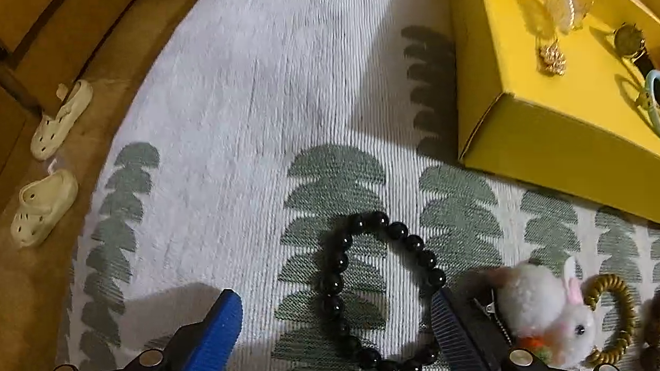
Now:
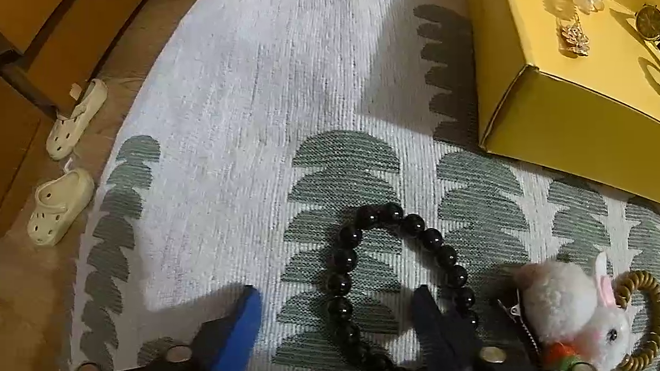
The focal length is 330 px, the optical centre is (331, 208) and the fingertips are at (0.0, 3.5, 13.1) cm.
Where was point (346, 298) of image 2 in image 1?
[338, 297]
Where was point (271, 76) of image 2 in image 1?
[267, 90]
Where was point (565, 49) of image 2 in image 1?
[542, 68]
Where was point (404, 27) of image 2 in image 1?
[393, 47]
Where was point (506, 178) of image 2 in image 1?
[482, 189]
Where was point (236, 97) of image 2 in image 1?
[234, 109]
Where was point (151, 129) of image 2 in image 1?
[149, 136]
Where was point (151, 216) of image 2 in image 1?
[152, 220]
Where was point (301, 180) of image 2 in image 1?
[295, 189]
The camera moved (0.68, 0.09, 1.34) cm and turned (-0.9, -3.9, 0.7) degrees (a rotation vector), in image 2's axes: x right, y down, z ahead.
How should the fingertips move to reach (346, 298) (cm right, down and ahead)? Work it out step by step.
Same point in image 1: (338, 297)
Lens distortion: small
Without the rotation = (338, 297) rotated by (0.9, 3.9, -0.7) degrees = (362, 292)
Parallax in x = 362 - 346 = 16 px
Pixels from centre = 362 - 331 = 31 px
Depth = (focal length × move right - pixels from centre × move ahead) / parallax = (330 × 0.68 - 31 × 1.34) / 16 = (224.4 - 41.54) / 16 = 182.86 / 16 = 11.4 cm
Right of the camera = (x - centre x) × depth / focal length = (346 - 331) × 11.4 / 330 = 0.5 cm
Down from the camera = (y - centre y) × depth / focal length = (298 - 208) × 11.4 / 330 = 3.1 cm
Offset = (right, down, depth) - fingertips = (0.5, 3.1, 11.4) - (0.0, 3.5, 13.1) = (0.5, -0.4, -1.7) cm
Would closing now pinch that exact spot? yes
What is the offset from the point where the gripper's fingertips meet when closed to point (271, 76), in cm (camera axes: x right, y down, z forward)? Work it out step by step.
Same point in image 1: (267, 90)
Lens distortion: small
Without the rotation = (267, 90) rotated by (0.9, 3.9, -0.7) degrees = (288, 86)
Parallax in x = 288 - 271 = 17 px
Pixels from centre = 288 - 331 = -43 px
Depth = (focal length × move right - pixels from centre × move ahead) / parallax = (330 × 0.68 - (-43) × 1.34) / 17 = (224.4 - (-57.62)) / 17 = 282.02 / 17 = 16.6 cm
Right of the camera ≈ -3.2 cm
Down from the camera ≈ -7.2 cm
Offset = (right, down, depth) - fingertips = (-3.2, -7.2, 16.6) - (0.0, 3.5, 13.1) = (-3.2, -10.7, 3.5) cm
Would closing now pinch that exact spot? no
